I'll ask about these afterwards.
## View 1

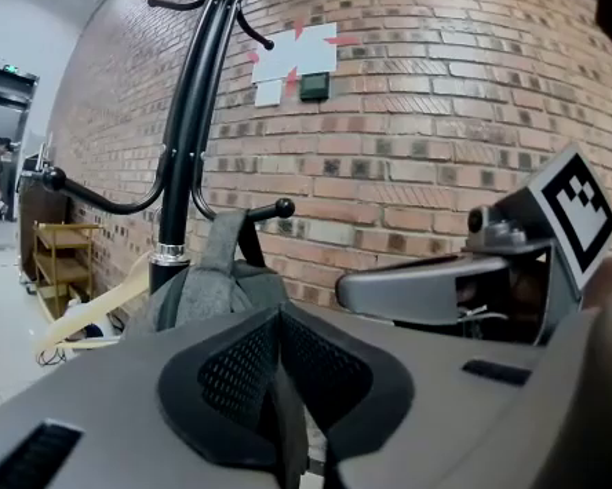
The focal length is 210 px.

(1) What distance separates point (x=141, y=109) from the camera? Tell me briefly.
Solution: 71.4 cm, roughly.
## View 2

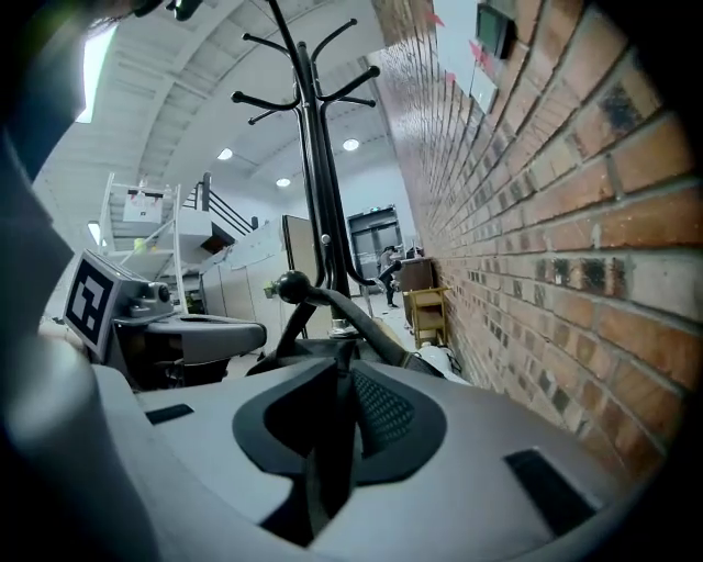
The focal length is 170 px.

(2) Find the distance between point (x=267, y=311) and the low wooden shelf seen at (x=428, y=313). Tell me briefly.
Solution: approx 174.0 cm
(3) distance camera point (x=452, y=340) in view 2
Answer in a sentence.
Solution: Its depth is about 122.5 cm.
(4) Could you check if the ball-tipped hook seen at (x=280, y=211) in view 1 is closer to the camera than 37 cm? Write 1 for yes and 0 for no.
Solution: 1
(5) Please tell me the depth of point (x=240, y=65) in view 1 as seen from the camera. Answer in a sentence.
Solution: I'd estimate 54.8 cm.
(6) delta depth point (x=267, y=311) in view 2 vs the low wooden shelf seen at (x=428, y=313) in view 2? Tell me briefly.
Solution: Something like 28.1 cm.
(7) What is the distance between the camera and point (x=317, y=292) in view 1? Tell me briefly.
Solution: 57.7 cm from the camera.
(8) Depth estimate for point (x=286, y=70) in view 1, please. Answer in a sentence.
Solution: It's about 51.1 cm away.
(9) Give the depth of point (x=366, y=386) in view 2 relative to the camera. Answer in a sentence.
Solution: Its depth is about 9.0 cm.
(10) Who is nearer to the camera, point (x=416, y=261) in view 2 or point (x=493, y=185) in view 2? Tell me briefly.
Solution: Closer: point (x=493, y=185) in view 2
